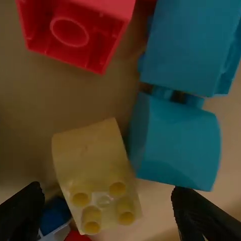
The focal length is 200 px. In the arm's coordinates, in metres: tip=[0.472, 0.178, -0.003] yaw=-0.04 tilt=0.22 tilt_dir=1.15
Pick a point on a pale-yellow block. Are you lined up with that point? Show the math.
Pale-yellow block: pixel (97, 173)
Where the gripper would land: (106, 193)
Offset right in the picture ≈ -0.005 m
Offset up in the picture ≈ 0.014 m
Picture right, in the arm's axes = (cos(yaw), sin(yaw)) = (cos(-0.04), sin(-0.04)) = (0.999, -0.040)
Picture up, in the arm's axes = (-sin(yaw), cos(yaw)) = (0.040, 0.999)
Move = offset right × picture right + offset up × picture up = -0.005 × (0.999, -0.040) + 0.014 × (0.040, 0.999) = (-0.004, 0.014) m
Goal = tip + move = (0.472, 0.178) + (-0.004, 0.014) = (0.468, 0.192) m
Length of the move = √((-0.004)² + 0.014²) = 0.015 m
Lined up (within 0.02 m)? 0.015 < 0.02, so yes
